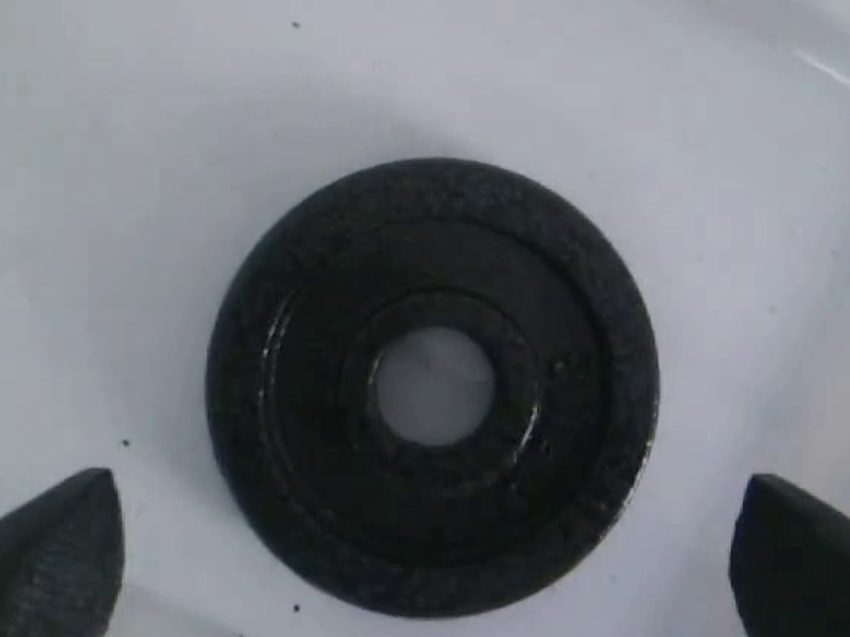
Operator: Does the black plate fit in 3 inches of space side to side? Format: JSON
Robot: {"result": false}
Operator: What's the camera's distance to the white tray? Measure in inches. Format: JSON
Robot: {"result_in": 6.2}
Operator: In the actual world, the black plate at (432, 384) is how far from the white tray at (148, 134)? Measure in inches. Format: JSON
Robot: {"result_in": 3.2}
